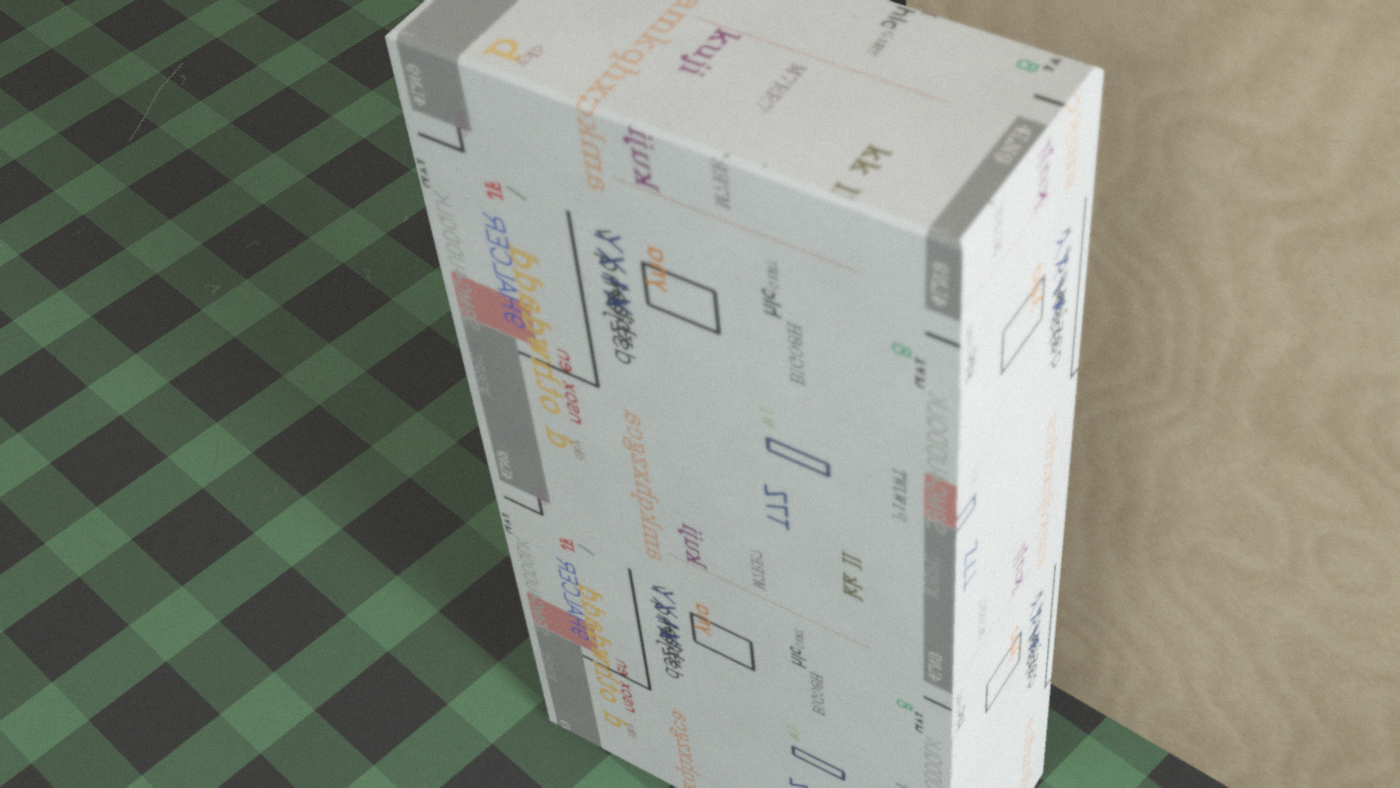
What is the distance between the camera and the box near (768, 369)? Answer: Close to 0.271m.
What is the distance between the camera and the spot at pixel (1338, 91)? Answer: Close to 0.254m.
What is the distance between the camera and the spot at pixel (289, 3)? Answer: Close to 0.553m.
What is the distance between the camera and the spot at pixel (22, 168)? Answer: Close to 0.515m.
What is the distance between the camera and the spot at pixel (970, 334)? Answer: Close to 0.246m.
What is the distance between the camera and the spot at pixel (1079, 431)? Answer: Close to 0.332m.
depth from camera for the spot at pixel (476, 345) Answer: Looks like 0.310m.
Length of the straight line joining the spot at pixel (970, 334) and the box near (768, 369)? Answer: Close to 0.034m.
